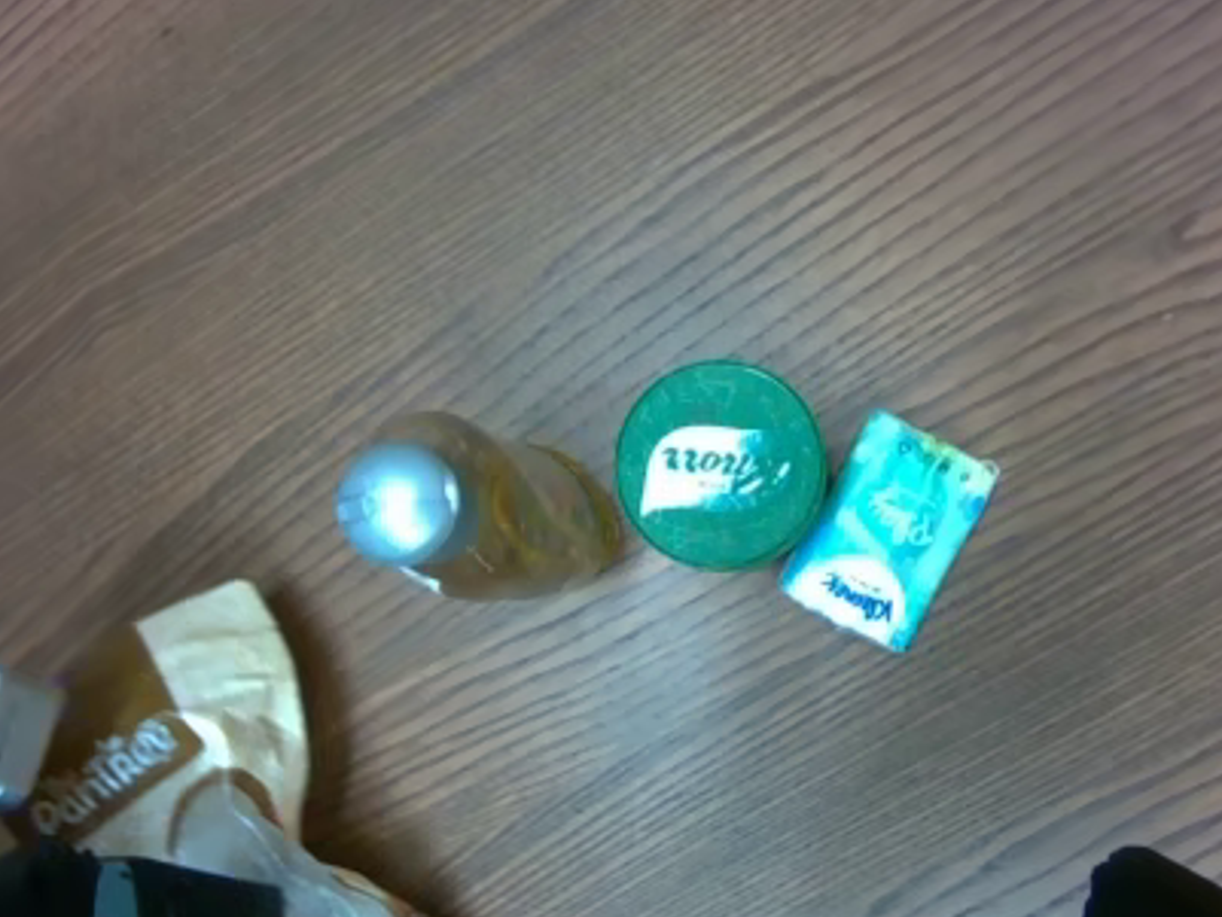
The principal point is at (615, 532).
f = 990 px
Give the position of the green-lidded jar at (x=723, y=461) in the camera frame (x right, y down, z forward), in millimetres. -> [33, -21, 299]
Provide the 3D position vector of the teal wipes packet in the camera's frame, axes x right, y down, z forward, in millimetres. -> [91, 11, 351]
